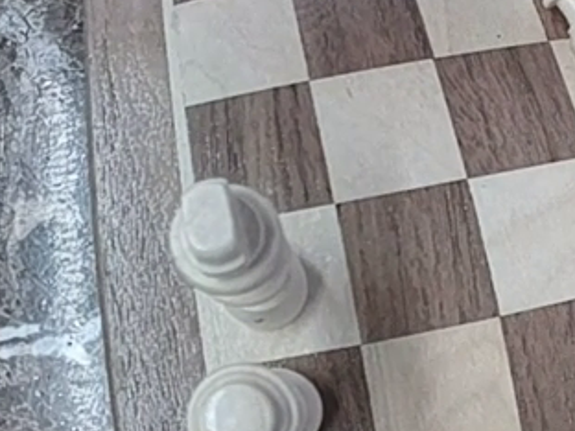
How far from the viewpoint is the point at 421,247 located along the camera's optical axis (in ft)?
0.431

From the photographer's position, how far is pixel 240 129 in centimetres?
14.4

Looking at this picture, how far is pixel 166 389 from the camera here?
129 mm

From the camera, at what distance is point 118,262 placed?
0.138 metres

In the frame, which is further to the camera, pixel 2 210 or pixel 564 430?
pixel 2 210

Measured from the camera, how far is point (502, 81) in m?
0.140

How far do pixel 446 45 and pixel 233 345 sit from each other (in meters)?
0.085

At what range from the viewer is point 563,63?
0.458 ft

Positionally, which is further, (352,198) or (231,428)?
(352,198)

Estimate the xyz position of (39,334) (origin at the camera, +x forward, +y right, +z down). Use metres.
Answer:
(0.161, -0.067, 0.032)

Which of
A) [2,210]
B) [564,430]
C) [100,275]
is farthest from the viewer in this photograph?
[2,210]

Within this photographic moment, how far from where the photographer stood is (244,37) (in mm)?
150

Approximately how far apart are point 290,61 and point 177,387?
0.258ft

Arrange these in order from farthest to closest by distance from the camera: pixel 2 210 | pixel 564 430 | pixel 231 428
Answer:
pixel 2 210 > pixel 564 430 > pixel 231 428

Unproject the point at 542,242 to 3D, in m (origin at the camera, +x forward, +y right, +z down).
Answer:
(0.129, 0.055, 0.005)

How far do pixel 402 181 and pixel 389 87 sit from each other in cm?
2.3

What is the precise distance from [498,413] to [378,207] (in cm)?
5.0

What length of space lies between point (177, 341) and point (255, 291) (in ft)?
0.130

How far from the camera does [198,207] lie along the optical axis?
8.1 centimetres

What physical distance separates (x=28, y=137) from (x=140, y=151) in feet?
0.180

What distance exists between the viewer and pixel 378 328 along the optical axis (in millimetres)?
128

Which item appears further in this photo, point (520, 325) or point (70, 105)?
point (70, 105)

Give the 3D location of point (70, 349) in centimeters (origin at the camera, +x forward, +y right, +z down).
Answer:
(15.9, -5.8, 3.5)
